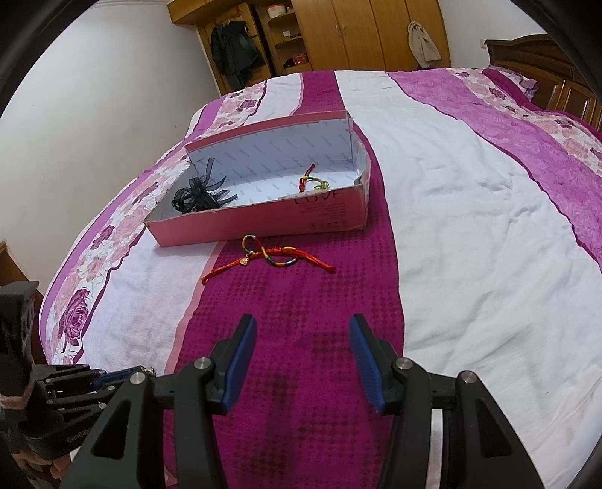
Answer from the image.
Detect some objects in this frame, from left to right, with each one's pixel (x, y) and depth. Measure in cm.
black ribbon: [196, 197]; 27.1 cm
red braided bracelet: [296, 254]; 20.6 cm
pink cardboard box: [306, 173]; 31.2 cm

